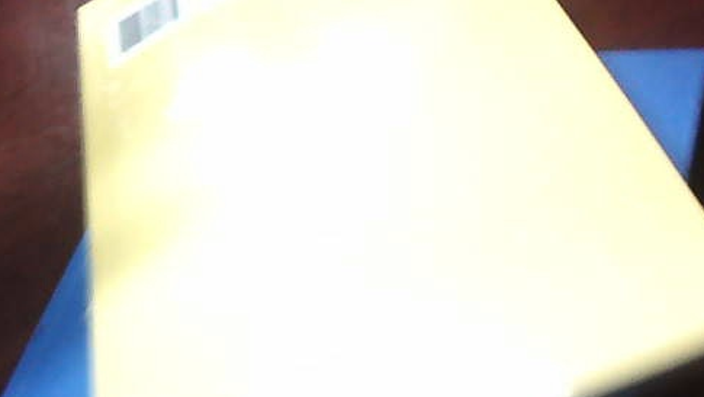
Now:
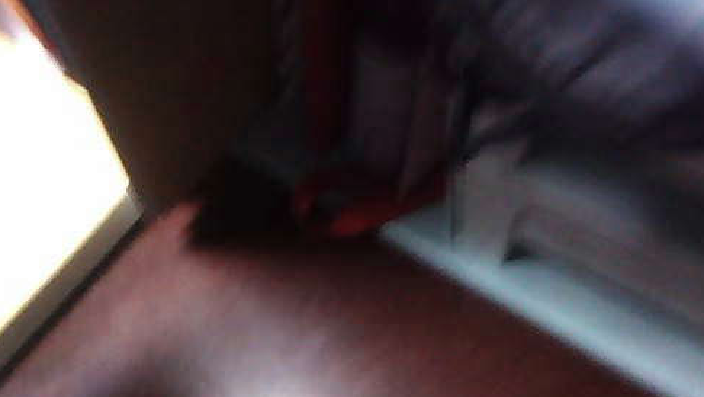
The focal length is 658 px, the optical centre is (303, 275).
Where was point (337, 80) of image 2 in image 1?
out of view
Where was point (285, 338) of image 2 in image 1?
out of view
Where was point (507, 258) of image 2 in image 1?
out of view
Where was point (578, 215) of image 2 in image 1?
out of view
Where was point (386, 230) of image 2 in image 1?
out of view
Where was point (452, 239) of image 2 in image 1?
out of view
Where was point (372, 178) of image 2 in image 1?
out of view
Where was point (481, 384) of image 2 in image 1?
out of view
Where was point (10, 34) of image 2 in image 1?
out of view
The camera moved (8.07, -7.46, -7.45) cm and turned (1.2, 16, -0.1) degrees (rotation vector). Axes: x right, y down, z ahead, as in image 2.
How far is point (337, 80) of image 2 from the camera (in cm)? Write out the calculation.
Match in image 1: out of view, so can't triangulate
Depth: about 22.3 cm
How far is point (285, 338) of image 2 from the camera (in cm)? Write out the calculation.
Match in image 1: out of view, so can't triangulate
Depth: about 25.2 cm
